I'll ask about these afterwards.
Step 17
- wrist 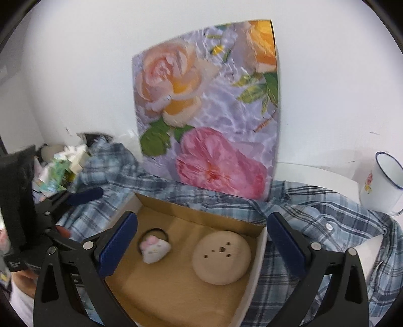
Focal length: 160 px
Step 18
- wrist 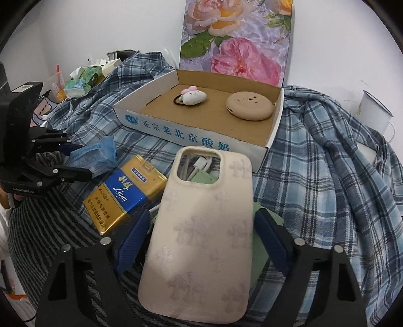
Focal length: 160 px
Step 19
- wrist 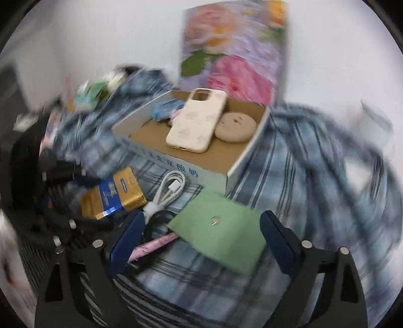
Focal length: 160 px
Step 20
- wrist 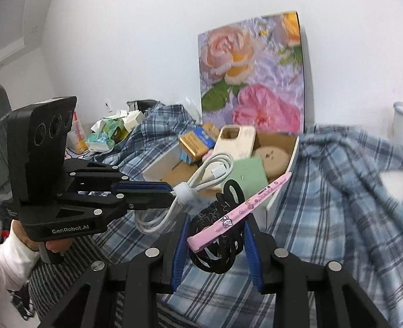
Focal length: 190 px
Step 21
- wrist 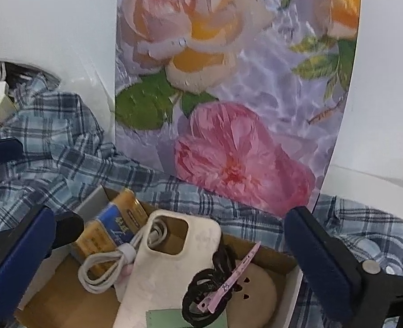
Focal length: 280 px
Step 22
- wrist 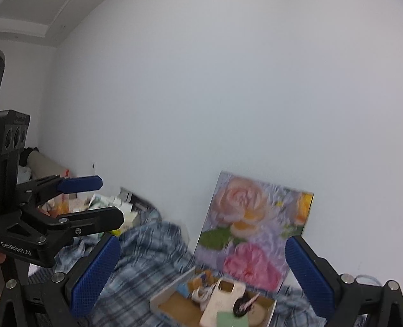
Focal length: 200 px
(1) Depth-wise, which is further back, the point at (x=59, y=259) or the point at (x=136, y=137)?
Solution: the point at (x=136, y=137)
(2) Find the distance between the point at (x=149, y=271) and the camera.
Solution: 462 millimeters
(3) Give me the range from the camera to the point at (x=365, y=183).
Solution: 414 millimeters
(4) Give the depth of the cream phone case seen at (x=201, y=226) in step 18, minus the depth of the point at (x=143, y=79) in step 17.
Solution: -172 millimeters
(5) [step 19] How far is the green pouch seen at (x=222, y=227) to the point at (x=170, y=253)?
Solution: 61 millimeters
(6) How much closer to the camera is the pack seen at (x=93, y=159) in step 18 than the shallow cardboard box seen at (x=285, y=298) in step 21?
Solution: 76 millimeters
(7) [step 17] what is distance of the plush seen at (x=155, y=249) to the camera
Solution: 191 millimeters
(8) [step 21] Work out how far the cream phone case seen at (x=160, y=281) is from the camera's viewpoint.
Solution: 232 millimeters
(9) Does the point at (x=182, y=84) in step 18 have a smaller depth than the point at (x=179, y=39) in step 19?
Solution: yes
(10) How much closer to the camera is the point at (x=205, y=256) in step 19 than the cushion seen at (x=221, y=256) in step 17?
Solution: 42 millimeters
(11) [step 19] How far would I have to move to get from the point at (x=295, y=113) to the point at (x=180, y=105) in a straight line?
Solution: 234 millimeters
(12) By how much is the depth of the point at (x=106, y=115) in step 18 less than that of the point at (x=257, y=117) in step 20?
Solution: 141 millimeters
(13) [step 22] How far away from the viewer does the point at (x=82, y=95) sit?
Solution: 1208 millimeters
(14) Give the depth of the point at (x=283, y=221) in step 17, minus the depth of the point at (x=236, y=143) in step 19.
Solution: -160 millimeters
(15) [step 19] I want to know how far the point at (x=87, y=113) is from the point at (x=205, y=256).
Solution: 576 millimeters
